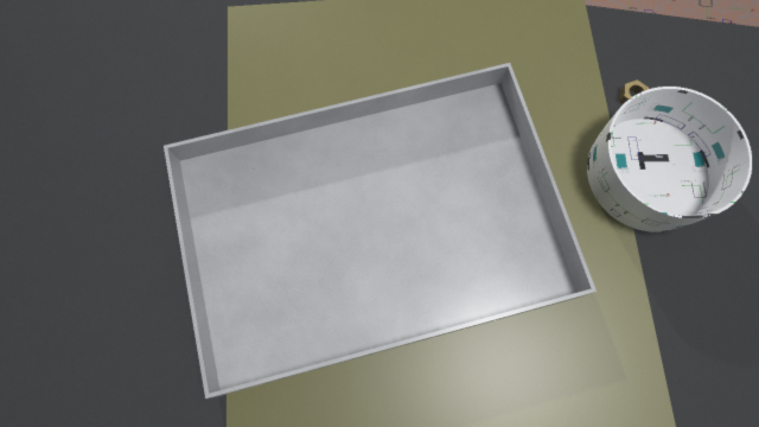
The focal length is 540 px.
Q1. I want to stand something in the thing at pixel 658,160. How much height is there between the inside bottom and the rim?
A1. approximately 0.037 m

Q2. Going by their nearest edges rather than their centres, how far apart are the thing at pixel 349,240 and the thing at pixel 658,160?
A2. approximately 0.030 m

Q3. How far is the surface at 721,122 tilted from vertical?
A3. approximately 1 degree

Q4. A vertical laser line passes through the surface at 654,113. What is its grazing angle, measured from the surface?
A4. approximately 5 degrees

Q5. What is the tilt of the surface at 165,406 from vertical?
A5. approximately 90 degrees

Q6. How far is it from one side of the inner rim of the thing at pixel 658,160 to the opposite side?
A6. approximately 0.082 m

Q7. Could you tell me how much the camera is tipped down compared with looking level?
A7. approximately 74 degrees

